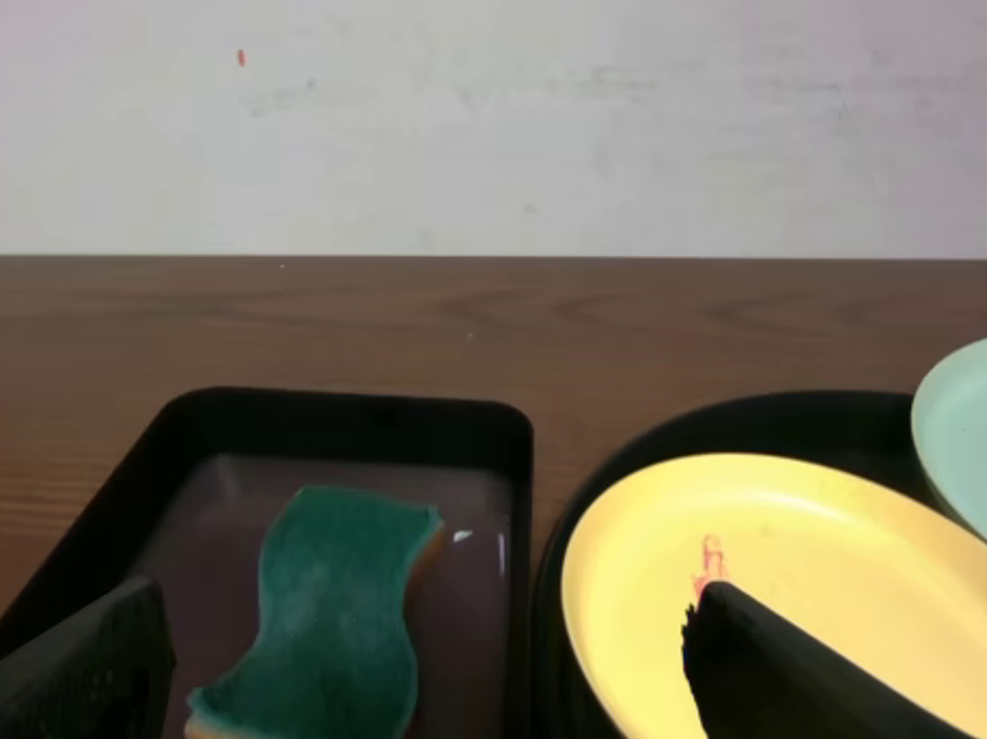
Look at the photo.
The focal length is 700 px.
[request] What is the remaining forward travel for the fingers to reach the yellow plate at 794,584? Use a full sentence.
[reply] The remaining forward travel before the fingers are even with the yellow plate at 794,584 is 6.0 inches.
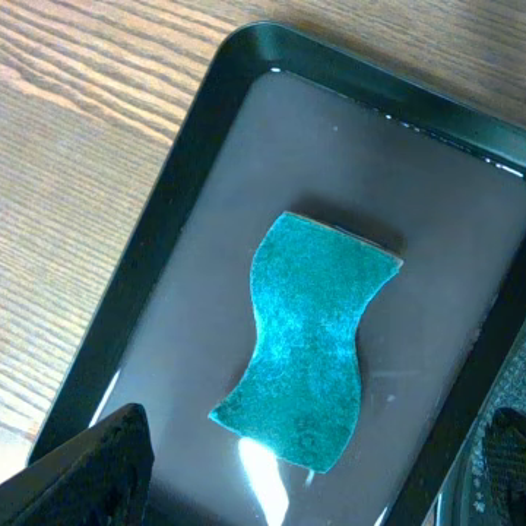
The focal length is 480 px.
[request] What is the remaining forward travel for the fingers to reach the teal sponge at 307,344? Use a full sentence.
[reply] The remaining forward travel before the fingers are even with the teal sponge at 307,344 is 4.9 inches.
